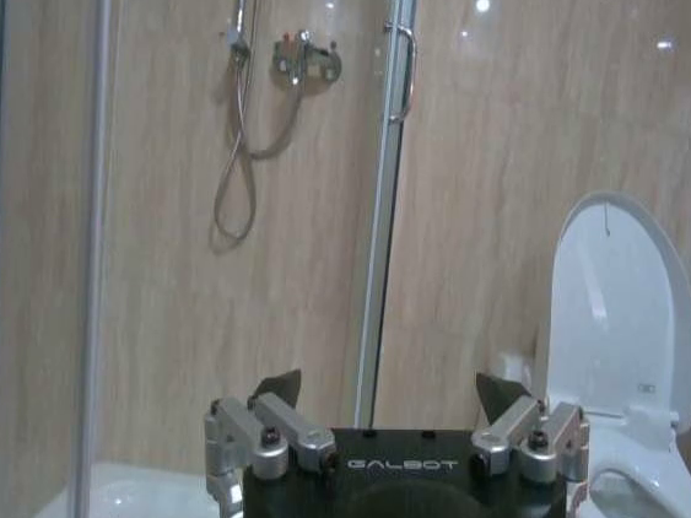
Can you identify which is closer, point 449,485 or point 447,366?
point 449,485

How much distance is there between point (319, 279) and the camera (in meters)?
1.262

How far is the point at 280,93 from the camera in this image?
1233 mm

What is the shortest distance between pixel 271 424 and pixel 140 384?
4.248ft

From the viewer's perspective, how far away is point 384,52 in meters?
0.875

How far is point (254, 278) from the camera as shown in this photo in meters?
1.262

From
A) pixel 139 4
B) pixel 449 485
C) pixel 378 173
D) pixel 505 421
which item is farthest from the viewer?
pixel 139 4

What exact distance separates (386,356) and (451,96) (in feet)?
2.143

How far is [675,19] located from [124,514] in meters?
2.040

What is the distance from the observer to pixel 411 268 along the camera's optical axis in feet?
4.162

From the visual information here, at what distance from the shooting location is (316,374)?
4.188ft

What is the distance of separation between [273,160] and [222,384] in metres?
0.548

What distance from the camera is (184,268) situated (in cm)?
125.9

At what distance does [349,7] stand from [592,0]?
78.2 centimetres

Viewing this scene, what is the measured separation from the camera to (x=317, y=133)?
124.0 cm

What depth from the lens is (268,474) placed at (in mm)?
136

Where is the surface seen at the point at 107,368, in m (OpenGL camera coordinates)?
(-0.724, -0.252, -1.269)

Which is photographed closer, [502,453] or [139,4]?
[502,453]

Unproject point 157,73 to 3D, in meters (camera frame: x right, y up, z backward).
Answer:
(-0.558, 0.418, -1.226)

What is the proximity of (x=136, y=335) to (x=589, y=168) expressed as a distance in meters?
1.493

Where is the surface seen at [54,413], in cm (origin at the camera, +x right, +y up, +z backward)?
(-76.1, -30.3, -110.0)

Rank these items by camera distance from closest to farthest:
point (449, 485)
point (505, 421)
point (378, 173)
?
point (449, 485), point (505, 421), point (378, 173)

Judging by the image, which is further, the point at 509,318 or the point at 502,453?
the point at 509,318
